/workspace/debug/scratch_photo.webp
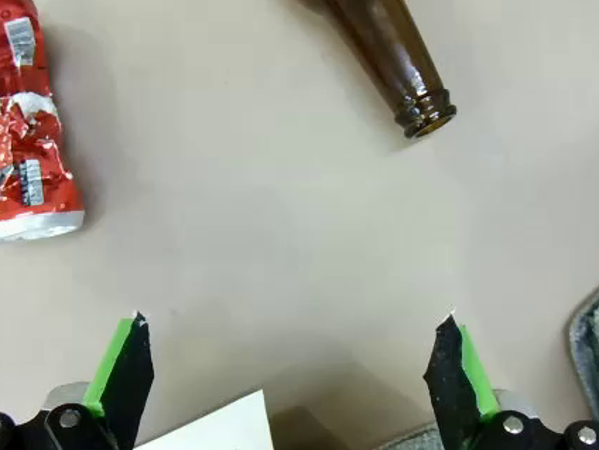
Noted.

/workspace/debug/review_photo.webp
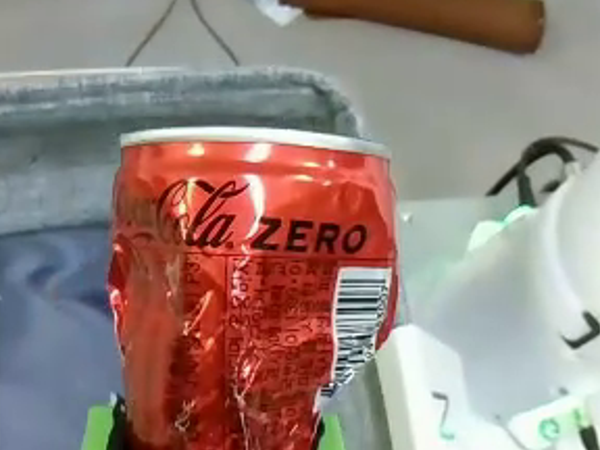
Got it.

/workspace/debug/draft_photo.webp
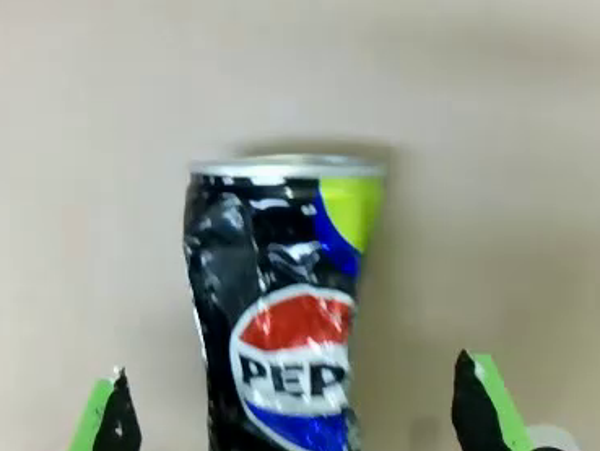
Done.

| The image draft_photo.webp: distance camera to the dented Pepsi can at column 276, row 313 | 0.140m |
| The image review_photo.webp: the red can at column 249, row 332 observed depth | 0.119m |
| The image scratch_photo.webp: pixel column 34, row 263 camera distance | 0.253m |
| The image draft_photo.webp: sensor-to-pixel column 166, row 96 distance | 0.185m |
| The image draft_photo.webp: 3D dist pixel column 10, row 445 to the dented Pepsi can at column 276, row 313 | 0.160m |
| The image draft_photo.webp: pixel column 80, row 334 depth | 0.204m |
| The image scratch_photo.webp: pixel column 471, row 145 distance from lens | 0.241m |
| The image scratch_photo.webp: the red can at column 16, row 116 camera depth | 0.208m |
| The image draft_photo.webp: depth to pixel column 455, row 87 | 0.171m |
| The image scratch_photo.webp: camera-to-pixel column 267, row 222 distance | 0.246m |
